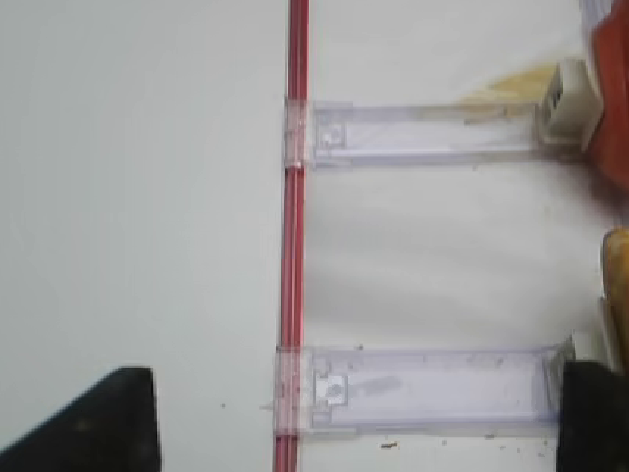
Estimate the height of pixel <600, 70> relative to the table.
Pixel <600, 70> is 5.3 centimeters above the table.

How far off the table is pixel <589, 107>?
Measured up from the table, pixel <589, 107> is at 3.7 centimeters.

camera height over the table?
The lens's height over the table is 31.8 centimeters.

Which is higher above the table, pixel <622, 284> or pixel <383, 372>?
Of pixel <622, 284> and pixel <383, 372>, pixel <622, 284> is higher.

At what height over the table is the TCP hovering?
To bring its tips level with the table, the hand must descend 19.7 centimeters.

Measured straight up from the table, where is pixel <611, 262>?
Relative to the table, the height of pixel <611, 262> is 5.7 centimeters.

